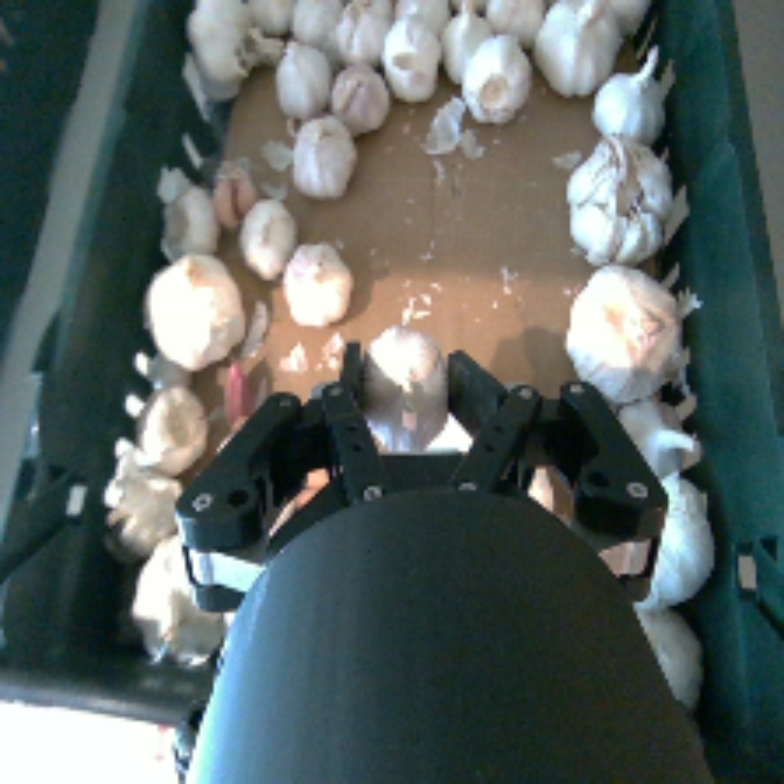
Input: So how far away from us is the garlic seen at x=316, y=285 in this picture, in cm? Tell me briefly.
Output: The depth is 27.1 centimetres.
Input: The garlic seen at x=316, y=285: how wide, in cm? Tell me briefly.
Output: I'd estimate 3.9 centimetres.
